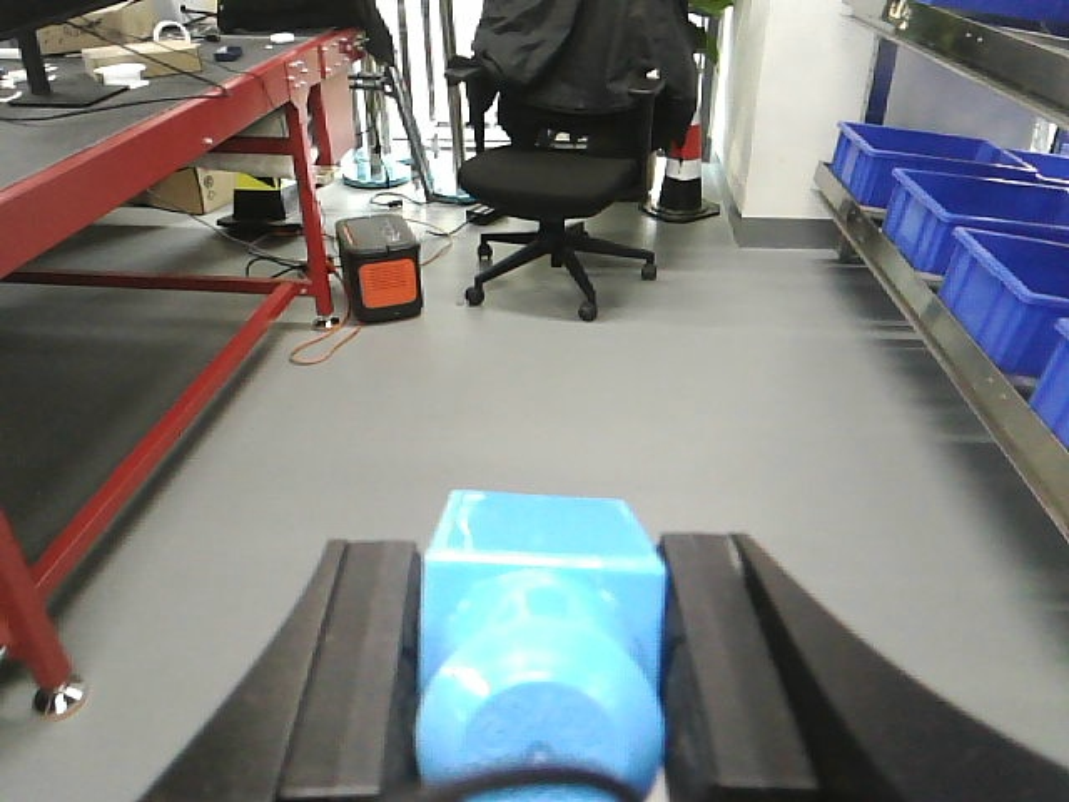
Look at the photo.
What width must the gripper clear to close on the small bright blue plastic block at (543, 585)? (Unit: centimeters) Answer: I'd estimate 2.8 cm.
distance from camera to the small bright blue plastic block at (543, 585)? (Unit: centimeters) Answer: It's roughly 9.5 cm from the lens.
